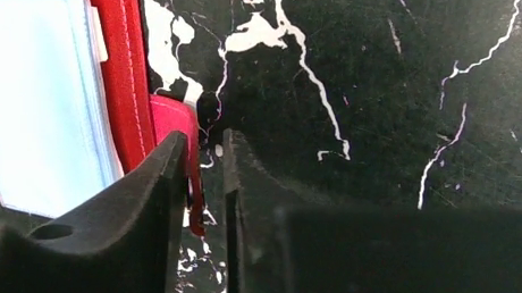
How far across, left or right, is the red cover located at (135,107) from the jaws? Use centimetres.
About 2.3 centimeters left.
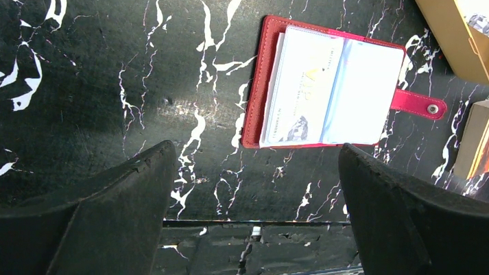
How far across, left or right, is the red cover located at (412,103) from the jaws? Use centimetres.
About 15.8 centimeters right.
